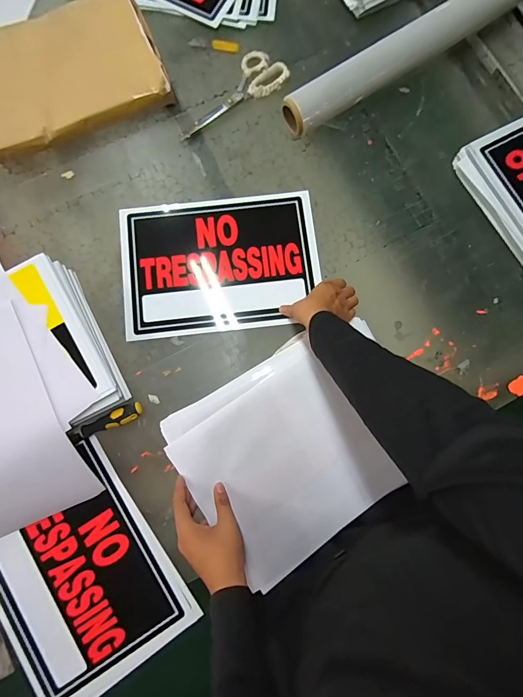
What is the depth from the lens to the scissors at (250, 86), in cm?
70.5
